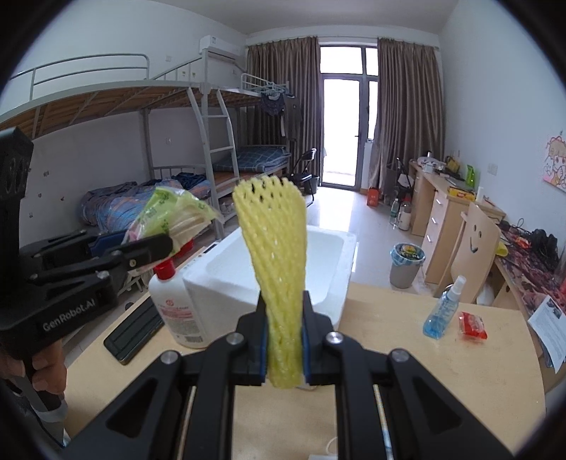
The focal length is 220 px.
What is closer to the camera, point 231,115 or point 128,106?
point 128,106

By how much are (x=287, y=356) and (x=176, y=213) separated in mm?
124

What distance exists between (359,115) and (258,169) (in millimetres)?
1904

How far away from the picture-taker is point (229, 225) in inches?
92.46

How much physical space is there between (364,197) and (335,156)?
34.35 inches

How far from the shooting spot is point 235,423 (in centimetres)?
20.2

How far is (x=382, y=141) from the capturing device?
9.132 feet

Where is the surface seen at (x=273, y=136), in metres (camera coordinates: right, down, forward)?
(-0.162, -1.829, 3.463)

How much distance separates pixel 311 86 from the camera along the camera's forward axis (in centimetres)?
284.4

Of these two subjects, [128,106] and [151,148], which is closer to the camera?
[128,106]

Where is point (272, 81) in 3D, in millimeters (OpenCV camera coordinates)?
(-172, -2735, 2969)

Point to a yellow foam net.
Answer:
[275, 248]

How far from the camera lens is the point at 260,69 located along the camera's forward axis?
115.04 inches

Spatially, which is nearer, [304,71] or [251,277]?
[251,277]

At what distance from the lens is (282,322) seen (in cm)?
9.0

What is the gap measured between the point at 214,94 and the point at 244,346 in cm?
223.6

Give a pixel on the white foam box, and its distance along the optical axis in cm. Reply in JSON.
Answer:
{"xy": [327, 262], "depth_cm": 32.4}

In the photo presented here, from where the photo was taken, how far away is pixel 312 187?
317.3cm

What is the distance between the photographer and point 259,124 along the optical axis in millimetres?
3460
